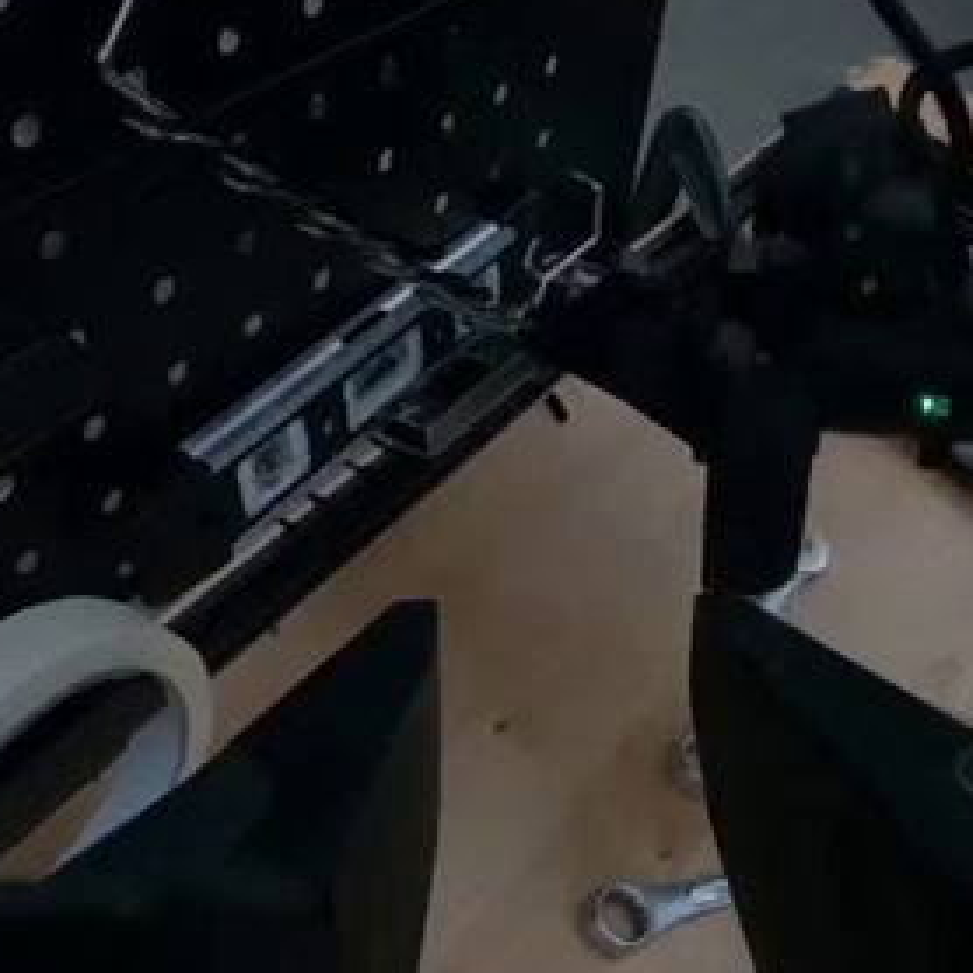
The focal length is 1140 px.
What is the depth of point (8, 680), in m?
0.235
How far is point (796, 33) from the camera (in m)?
2.395
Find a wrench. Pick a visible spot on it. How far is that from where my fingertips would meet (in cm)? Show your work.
Where the fingertips would meet: pixel (561, 649), depth ≈ 11.0 cm
Wrench: pixel (638, 911), depth ≈ 37.5 cm
Ahead = object depth − fingertip depth = 37.5 − 11.0 = 26.5 cm
Right of the fingertips ≈ 5.1 cm
Down from the fingertips ≈ 13.4 cm
Distance = √(ahead² + right² + down²) = √(26.5² + 5.1² + 13.4²) = 30.1 cm
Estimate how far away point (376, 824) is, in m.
0.071
